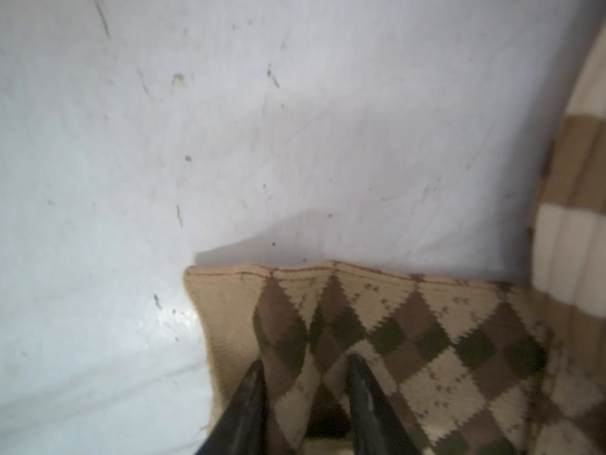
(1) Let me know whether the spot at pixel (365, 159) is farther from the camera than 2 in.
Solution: Yes.
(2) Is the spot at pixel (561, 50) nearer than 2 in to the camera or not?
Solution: No.
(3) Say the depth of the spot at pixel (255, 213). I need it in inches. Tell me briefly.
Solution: 3.3 in.
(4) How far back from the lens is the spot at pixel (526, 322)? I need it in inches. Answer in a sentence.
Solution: It's 3.3 in away.
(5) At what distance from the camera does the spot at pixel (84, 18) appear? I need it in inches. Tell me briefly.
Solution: Maybe 2.9 in.
